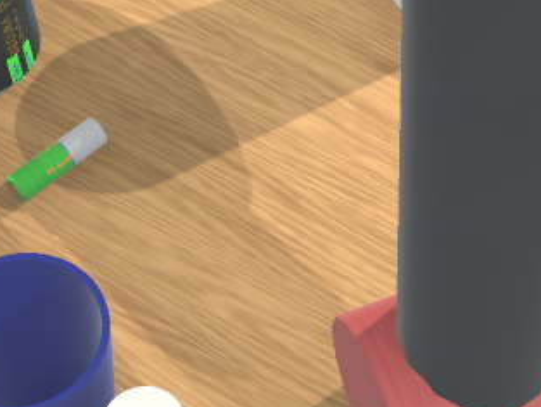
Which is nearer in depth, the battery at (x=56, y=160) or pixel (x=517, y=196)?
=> pixel (x=517, y=196)
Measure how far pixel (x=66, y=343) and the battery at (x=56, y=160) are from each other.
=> 121 millimetres
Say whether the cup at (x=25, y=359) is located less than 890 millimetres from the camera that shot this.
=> yes
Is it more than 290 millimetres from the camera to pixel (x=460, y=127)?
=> yes
